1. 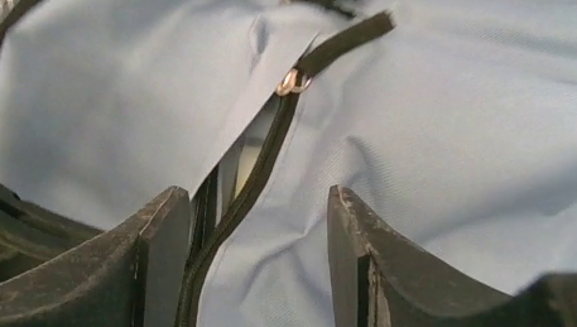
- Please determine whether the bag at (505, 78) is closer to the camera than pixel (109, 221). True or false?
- true
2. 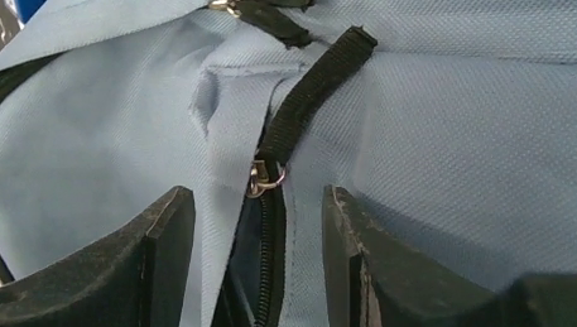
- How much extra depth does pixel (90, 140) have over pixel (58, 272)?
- 0.176 metres
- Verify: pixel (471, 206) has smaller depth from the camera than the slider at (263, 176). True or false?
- true
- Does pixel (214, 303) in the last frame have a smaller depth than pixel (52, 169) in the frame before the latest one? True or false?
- true
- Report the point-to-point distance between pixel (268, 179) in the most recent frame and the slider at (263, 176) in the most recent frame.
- 0.002 metres
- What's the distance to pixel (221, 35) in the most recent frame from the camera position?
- 0.203 metres
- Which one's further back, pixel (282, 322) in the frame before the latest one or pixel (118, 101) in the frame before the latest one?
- pixel (118, 101) in the frame before the latest one
